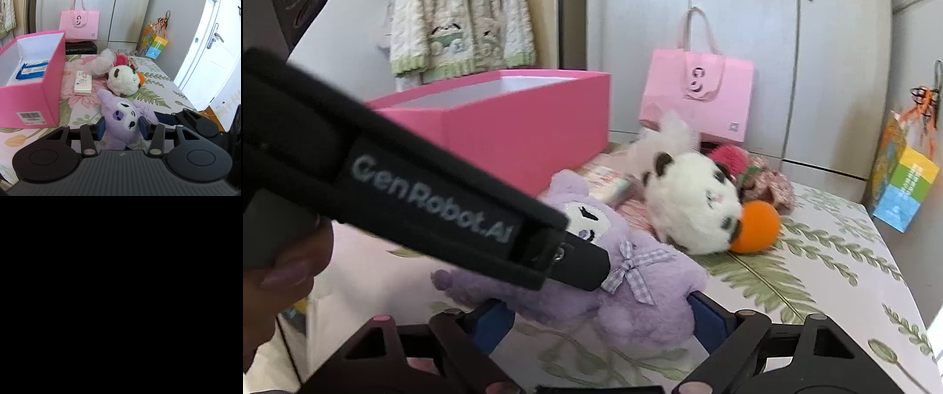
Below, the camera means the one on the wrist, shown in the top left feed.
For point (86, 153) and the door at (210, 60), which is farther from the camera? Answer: The door at (210, 60) sits farther back.
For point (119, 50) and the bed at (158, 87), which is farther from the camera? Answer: Point (119, 50) sits farther back.
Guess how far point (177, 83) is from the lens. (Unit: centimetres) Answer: Close to 79.5 cm.
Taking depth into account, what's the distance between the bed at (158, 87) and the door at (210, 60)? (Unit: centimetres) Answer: Roughly 74.9 cm.
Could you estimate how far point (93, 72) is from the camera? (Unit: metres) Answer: Maybe 0.290 m.
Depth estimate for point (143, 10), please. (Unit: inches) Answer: I'd say 35.9 in.
